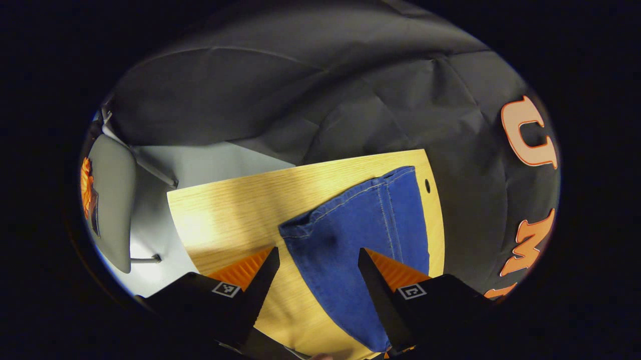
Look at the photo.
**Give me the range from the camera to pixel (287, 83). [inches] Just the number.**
17.8

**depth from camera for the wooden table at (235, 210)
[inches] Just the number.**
6.0

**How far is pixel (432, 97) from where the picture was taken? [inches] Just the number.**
17.2

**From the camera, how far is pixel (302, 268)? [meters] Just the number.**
0.176

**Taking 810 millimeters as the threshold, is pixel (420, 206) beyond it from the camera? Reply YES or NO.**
NO

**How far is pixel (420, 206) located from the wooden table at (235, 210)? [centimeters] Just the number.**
46.6

